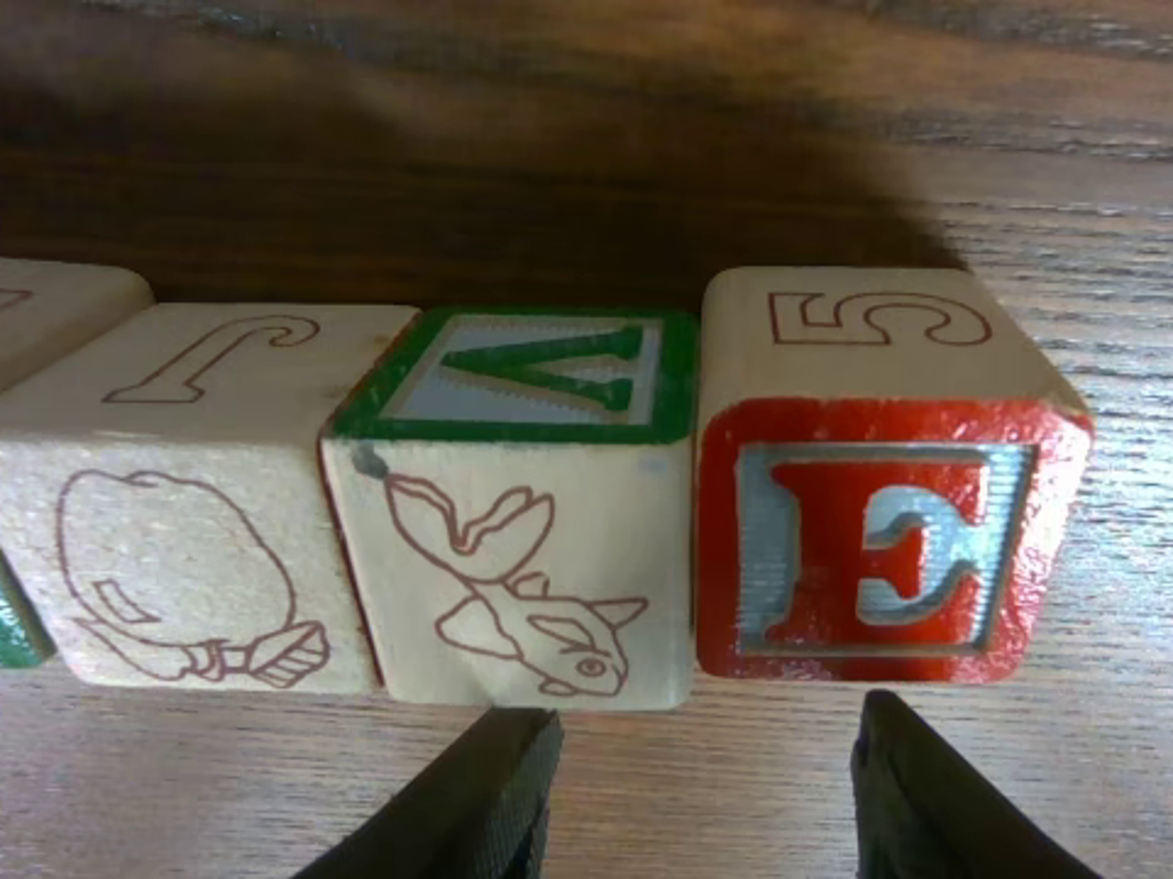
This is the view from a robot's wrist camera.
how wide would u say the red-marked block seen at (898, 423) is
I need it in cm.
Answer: approx. 3.0 centimeters
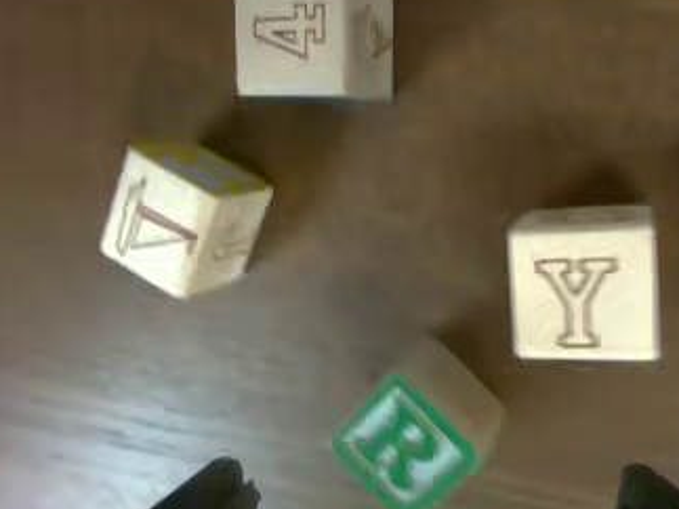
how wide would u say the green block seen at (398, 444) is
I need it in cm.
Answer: approx. 2.9 centimeters
